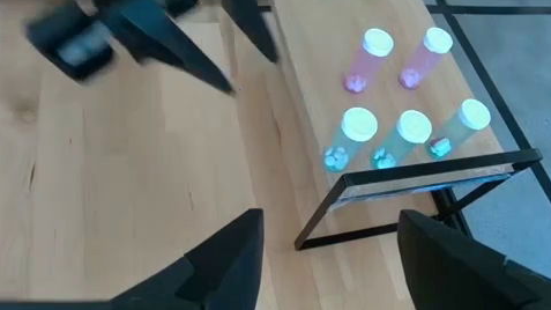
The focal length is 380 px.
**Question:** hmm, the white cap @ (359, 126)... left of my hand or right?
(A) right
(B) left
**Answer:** A

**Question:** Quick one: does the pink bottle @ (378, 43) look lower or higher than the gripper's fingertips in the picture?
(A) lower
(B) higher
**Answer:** B

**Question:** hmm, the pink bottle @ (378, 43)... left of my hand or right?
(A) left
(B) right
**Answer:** B

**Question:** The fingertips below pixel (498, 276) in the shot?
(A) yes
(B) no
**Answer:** B

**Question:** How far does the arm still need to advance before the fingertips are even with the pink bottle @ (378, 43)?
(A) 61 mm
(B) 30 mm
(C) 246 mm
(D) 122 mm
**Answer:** C

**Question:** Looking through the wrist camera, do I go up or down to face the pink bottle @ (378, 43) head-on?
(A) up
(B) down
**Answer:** A

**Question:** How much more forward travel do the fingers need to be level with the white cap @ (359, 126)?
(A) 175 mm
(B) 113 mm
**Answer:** A

